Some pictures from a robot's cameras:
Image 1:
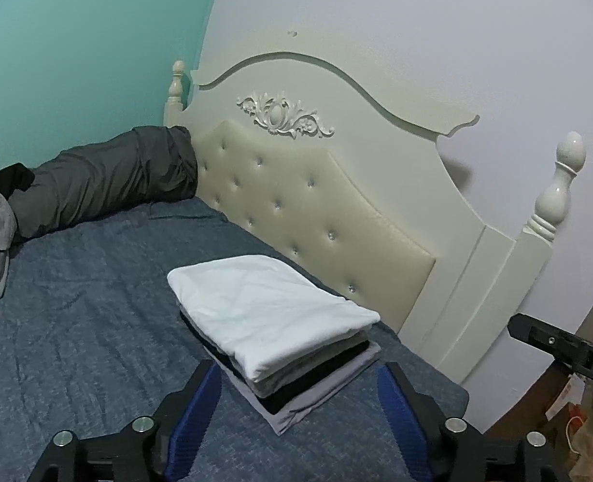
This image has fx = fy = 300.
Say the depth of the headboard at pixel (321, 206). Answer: 29.0 inches
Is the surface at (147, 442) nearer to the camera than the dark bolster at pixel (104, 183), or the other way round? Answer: The surface at (147, 442)
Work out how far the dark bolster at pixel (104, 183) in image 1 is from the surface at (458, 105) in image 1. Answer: 41.6 inches
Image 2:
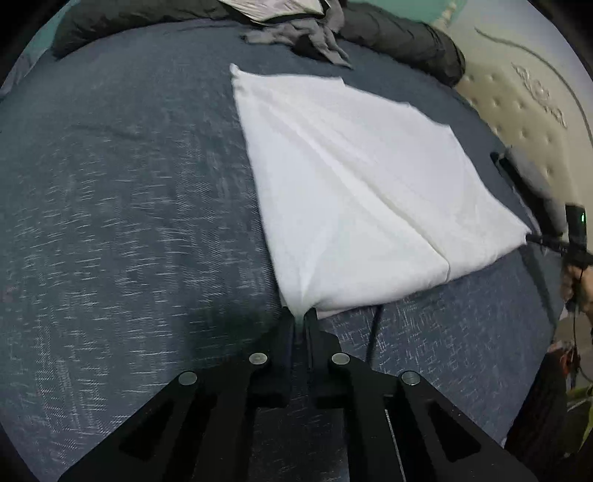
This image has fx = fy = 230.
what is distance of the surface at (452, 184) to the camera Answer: 11.0 inches
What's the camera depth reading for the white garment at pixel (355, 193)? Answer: 7.6 inches
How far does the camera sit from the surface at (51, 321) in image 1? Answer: 19.8 inches
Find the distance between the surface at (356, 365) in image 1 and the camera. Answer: 20.2 inches
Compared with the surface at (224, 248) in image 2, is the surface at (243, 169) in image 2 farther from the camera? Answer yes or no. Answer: Yes
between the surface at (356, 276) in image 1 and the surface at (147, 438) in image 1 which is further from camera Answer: The surface at (356, 276) in image 1
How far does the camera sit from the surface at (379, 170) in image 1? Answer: 24.7 inches
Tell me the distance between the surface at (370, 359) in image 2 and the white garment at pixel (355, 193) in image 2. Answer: 5.4 inches
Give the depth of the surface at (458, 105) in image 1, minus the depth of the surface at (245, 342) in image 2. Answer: 16.8 inches
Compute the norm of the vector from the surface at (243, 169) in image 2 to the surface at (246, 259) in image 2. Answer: 3.1 inches
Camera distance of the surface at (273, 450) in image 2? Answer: 4.1 inches
